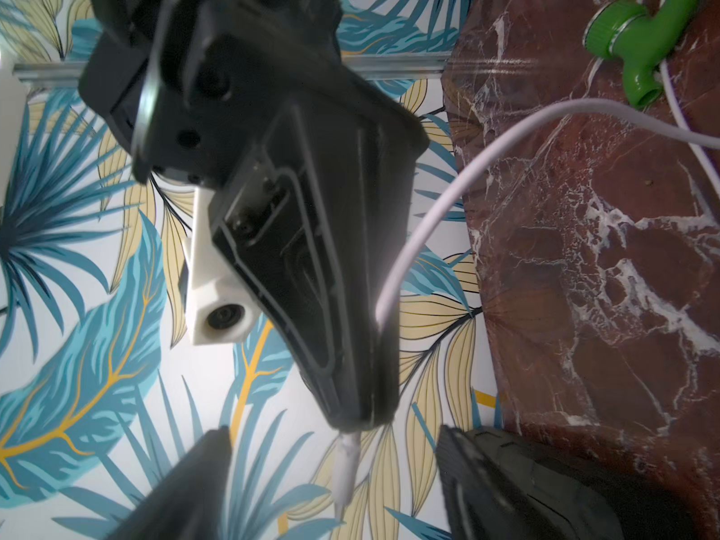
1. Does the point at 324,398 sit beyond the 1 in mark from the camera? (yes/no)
yes
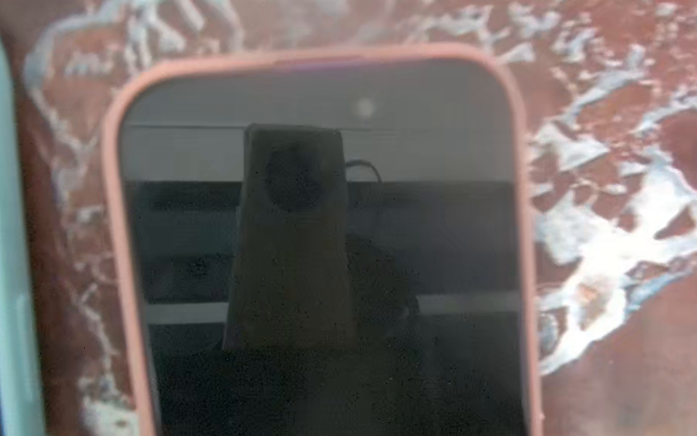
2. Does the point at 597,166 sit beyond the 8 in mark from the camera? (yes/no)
no
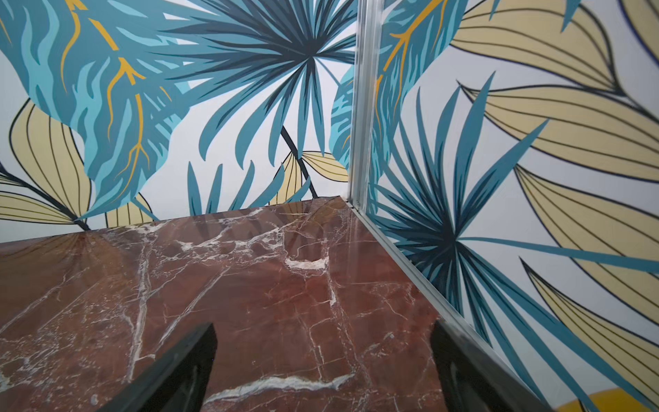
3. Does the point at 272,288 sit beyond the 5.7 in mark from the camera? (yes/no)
yes
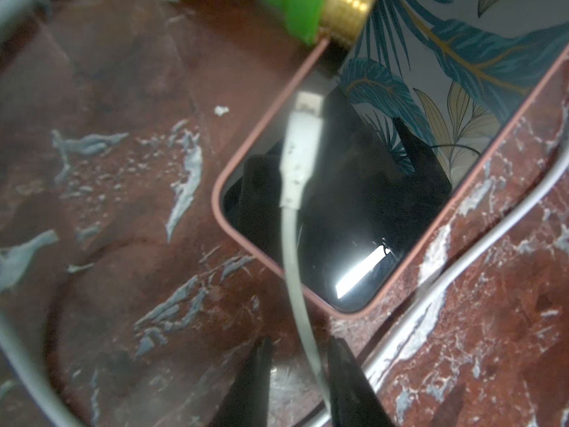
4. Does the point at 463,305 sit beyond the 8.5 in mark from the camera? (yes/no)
no
